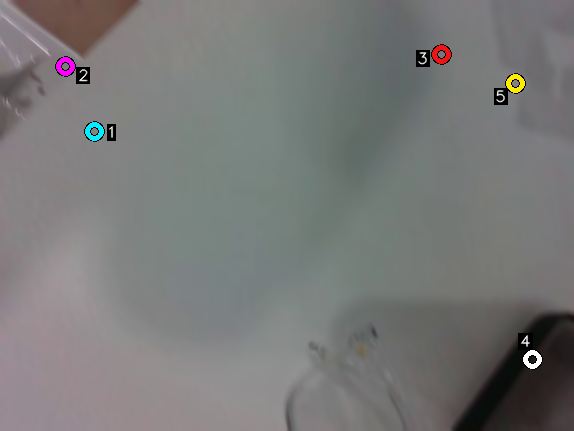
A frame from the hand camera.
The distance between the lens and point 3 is 23.7 centimeters.
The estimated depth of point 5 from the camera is 24.4 centimeters.
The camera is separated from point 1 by 19.9 centimeters.
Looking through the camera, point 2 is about 19.9 centimeters away.
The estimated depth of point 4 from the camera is 22.5 centimeters.
